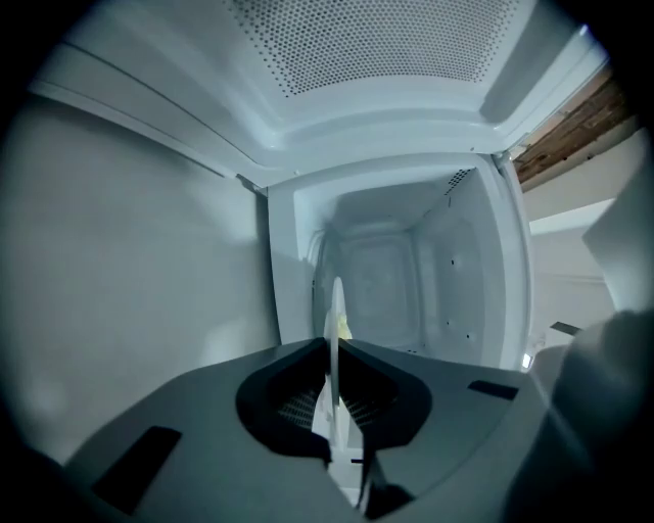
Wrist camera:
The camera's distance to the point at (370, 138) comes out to nine centimetres.
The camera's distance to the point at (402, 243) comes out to thirty-five centimetres.
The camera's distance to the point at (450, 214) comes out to eighteen centimetres.
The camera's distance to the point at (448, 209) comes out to eighteen centimetres.
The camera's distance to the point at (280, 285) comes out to fifteen centimetres.
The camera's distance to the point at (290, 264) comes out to fifteen centimetres.
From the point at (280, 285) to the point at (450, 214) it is twenty-three centimetres.
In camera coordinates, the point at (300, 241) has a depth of fifteen centimetres.
